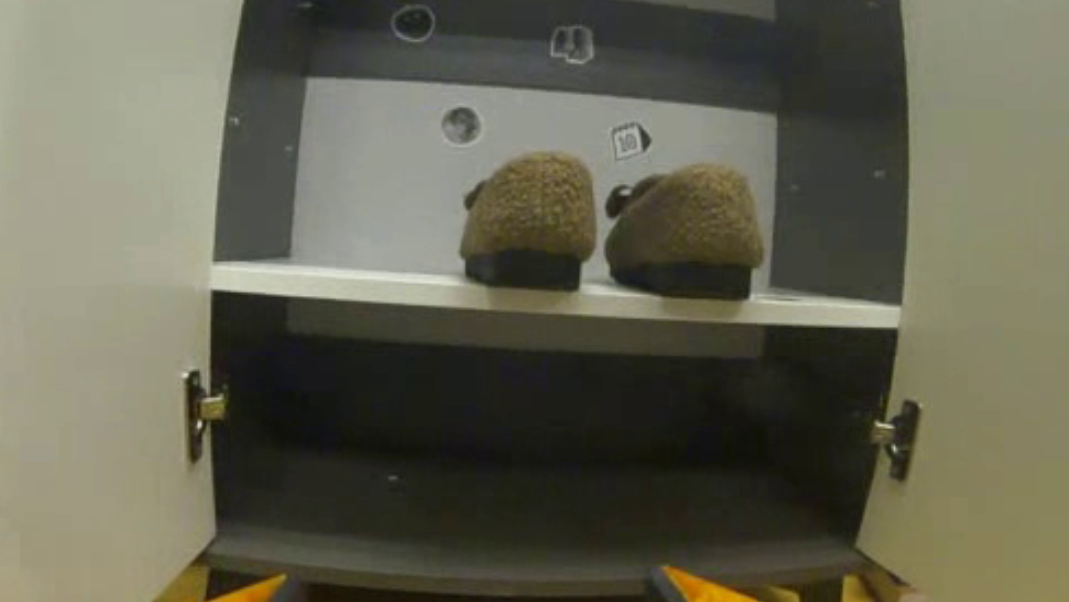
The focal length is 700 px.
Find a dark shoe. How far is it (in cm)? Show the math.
Pixel: (525, 209)
Edge pixels: (466, 220), (595, 220)
Apparent span = 595 - 466 = 129 px
Actual span ≈ 7.6 cm
Depth = focal length · actual span / apparent span = 700 · 7.6 / 129 = 41.2 cm
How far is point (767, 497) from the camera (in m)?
0.551
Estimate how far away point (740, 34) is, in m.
0.664
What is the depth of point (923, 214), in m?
0.430
